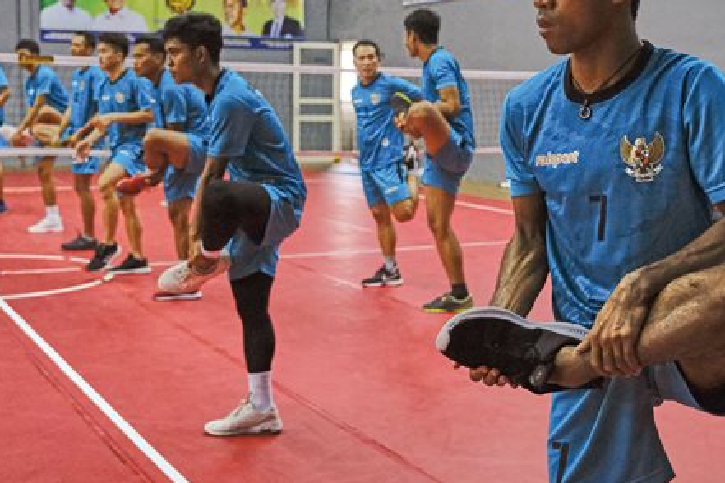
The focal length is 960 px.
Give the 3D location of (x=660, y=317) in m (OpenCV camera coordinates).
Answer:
(0.51, 0.13, 1.63)

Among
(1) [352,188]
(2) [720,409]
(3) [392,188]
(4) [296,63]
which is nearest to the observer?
(2) [720,409]

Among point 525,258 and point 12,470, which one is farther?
point 12,470

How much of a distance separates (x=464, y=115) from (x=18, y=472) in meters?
4.16

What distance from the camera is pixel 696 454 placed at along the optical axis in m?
4.10

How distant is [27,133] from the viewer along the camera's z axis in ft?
34.3

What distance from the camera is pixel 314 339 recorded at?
6105 millimetres

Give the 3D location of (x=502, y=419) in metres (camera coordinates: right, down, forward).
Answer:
(0.66, 0.85, 4.56)

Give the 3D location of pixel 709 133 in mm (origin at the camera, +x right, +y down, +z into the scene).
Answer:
(690, -214, 1883)

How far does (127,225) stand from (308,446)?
14.7 ft

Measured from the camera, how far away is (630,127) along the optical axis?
1.98 meters

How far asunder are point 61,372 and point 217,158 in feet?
6.07

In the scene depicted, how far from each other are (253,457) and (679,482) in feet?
5.73

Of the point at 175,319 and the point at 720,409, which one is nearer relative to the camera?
the point at 720,409

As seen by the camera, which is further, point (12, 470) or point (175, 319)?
point (175, 319)

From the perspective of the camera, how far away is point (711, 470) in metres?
3.91

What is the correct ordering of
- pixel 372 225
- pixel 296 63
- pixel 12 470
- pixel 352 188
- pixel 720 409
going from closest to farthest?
1. pixel 720 409
2. pixel 12 470
3. pixel 372 225
4. pixel 352 188
5. pixel 296 63

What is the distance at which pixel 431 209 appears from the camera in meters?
6.96

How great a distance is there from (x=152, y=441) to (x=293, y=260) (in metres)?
4.70

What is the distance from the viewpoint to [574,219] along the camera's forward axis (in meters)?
2.12

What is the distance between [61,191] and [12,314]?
8.40 meters

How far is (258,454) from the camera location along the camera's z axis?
13.6 feet

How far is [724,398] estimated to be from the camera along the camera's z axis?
189cm
